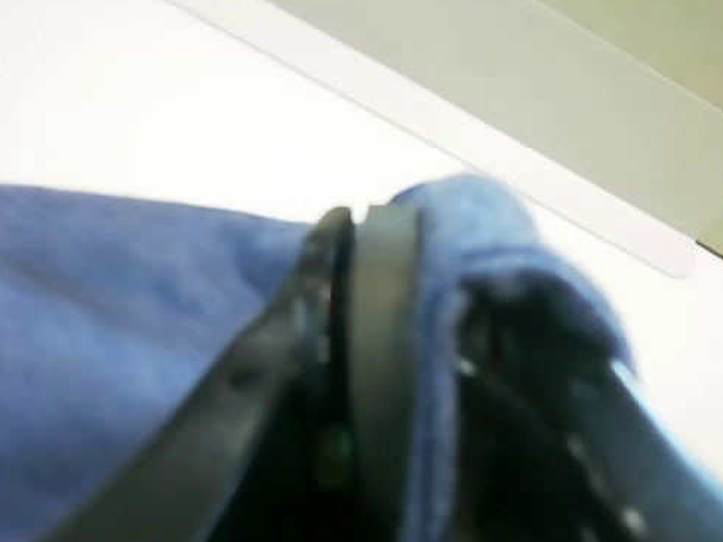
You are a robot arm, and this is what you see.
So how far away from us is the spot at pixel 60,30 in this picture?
438 mm

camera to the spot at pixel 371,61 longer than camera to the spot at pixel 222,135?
yep

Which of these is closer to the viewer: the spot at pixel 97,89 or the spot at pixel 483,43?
the spot at pixel 97,89

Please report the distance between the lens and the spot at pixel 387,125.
508 mm

